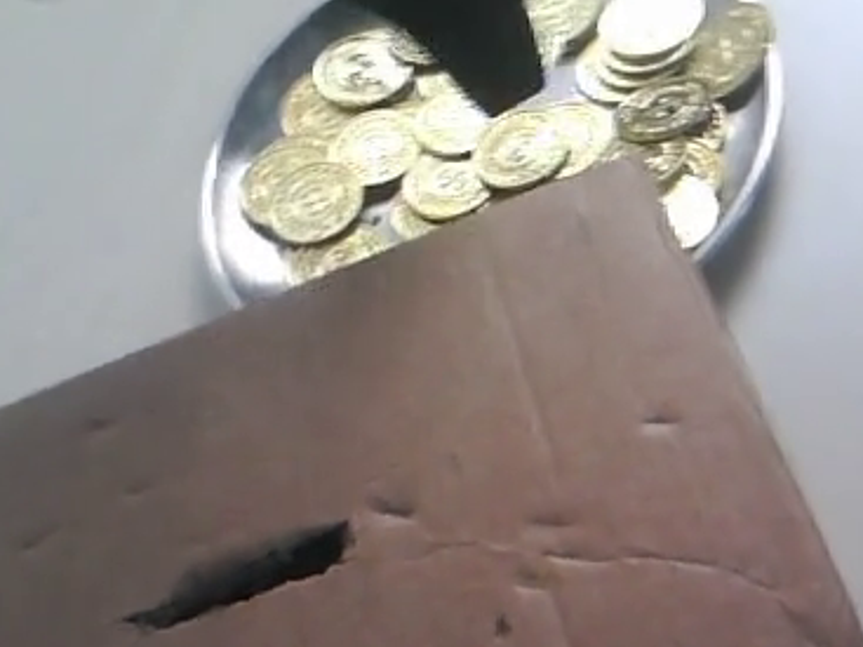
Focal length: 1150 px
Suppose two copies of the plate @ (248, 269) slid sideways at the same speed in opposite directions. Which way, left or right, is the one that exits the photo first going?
Left.
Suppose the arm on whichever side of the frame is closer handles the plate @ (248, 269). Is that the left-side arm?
Yes.
